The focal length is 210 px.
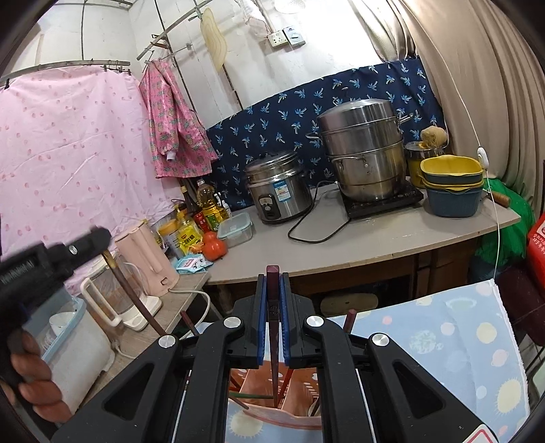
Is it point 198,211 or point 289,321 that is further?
point 198,211

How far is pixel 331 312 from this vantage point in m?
0.92

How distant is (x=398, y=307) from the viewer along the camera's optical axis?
34.9 centimetres

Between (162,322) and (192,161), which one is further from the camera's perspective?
(192,161)

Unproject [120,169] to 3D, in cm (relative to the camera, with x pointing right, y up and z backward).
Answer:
(-70.9, 27.4, -75.6)

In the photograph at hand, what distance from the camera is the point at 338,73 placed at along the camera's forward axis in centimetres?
72.5

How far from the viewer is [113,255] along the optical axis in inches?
19.17

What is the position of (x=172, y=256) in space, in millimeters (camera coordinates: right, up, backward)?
(-455, -121, -871)

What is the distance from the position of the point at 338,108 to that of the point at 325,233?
1.301 feet

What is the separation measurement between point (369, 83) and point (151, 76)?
1124mm

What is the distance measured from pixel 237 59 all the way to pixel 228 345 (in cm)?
126.7

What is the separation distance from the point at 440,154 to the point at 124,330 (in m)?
1.26

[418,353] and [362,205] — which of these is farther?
[362,205]

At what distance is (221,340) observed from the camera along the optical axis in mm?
65

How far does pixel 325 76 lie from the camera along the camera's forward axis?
2.457 feet

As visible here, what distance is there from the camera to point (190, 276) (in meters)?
0.68

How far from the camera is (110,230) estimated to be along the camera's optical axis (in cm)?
67.5
